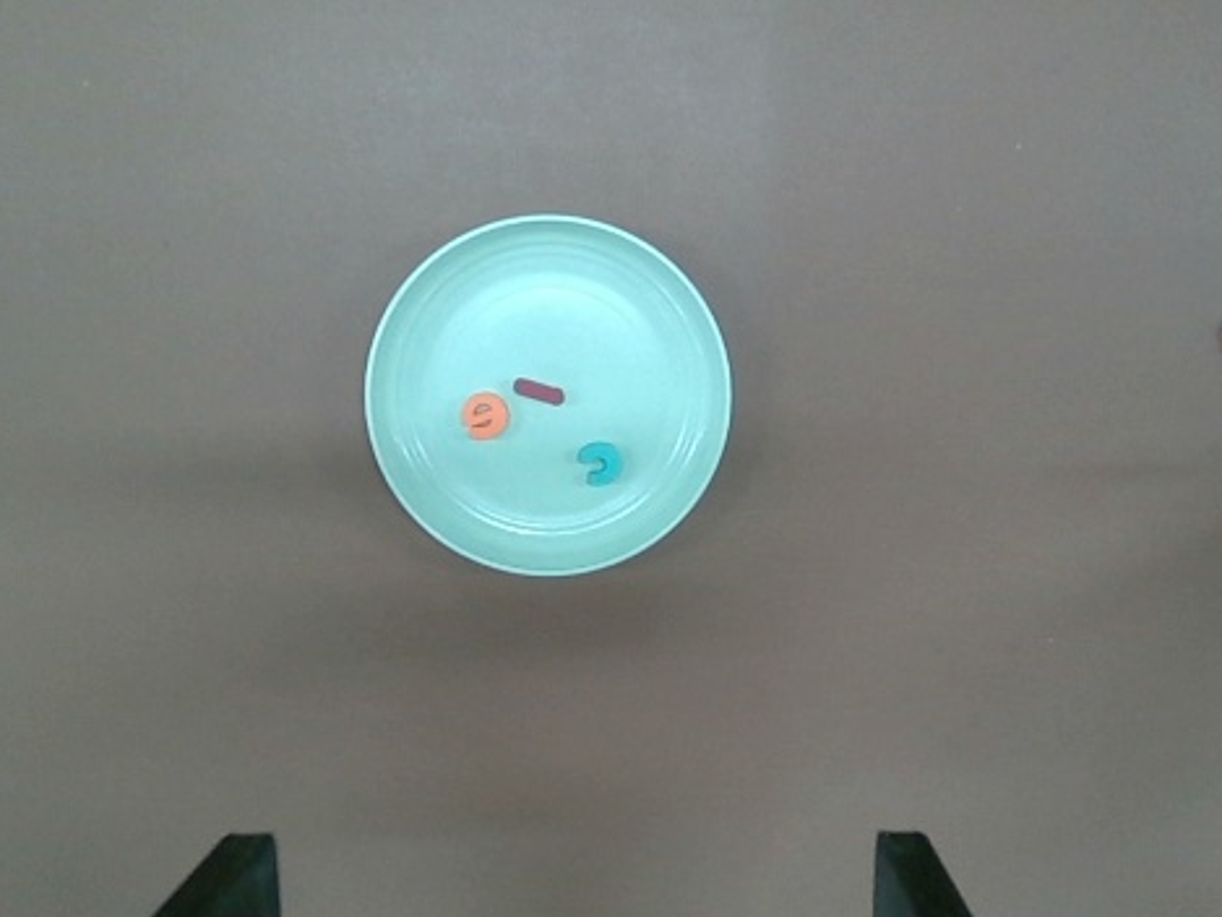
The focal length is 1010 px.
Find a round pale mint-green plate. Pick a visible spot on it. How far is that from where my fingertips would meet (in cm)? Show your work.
Where the fingertips would meet: at (580, 854), depth: about 16.4 cm
Round pale mint-green plate: at (574, 306), depth: about 55.7 cm
Ahead = object depth - fingertip depth = 55.7 - 16.4 = 39.3 cm
Right of the fingertips: about -2.8 cm
Down from the fingertips: about -15.4 cm
Distance = sqrt(ahead^2 + right^2 + down^2) = sqrt(39.3^2 + (-2.8)^2 + (-15.4)^2) = 42.3 cm
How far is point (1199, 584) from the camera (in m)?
0.655
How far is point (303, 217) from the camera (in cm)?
53.4
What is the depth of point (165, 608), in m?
0.571
